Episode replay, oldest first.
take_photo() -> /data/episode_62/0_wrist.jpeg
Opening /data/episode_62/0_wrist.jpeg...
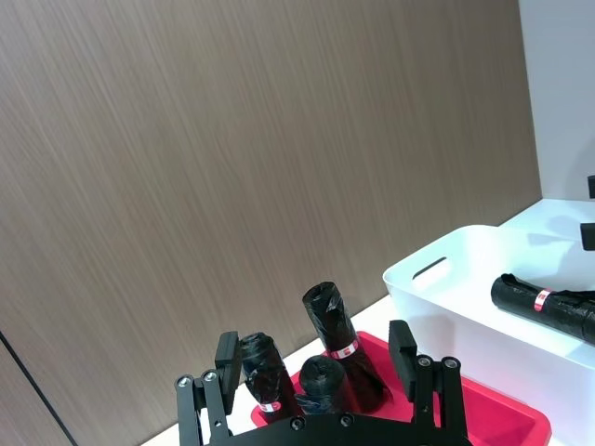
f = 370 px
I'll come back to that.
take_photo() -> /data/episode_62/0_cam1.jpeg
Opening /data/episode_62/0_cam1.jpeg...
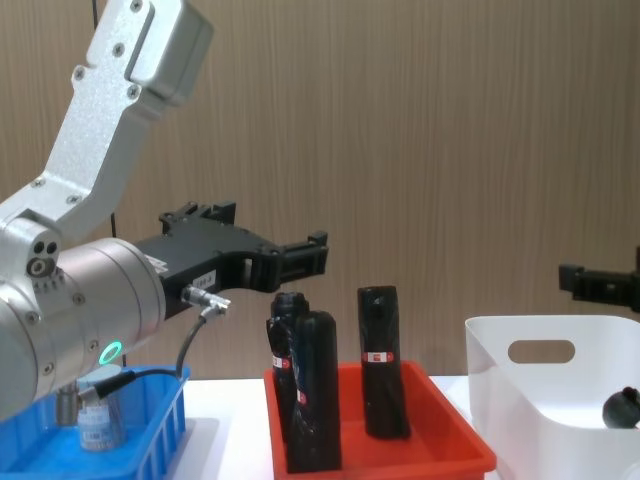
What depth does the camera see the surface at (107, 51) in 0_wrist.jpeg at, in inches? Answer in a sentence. That's 17.5 in.
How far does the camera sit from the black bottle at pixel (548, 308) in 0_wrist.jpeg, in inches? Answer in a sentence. It's about 18.0 in away.
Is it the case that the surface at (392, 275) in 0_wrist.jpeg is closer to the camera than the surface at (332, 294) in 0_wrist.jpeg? No.
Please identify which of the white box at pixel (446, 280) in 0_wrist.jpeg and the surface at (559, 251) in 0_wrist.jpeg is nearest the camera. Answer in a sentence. Pretty sure it's the surface at (559, 251) in 0_wrist.jpeg.
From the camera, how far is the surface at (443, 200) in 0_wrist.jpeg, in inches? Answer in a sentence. That's 28.2 in.
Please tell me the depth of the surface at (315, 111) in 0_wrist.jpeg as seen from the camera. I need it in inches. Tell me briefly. About 22.5 in.
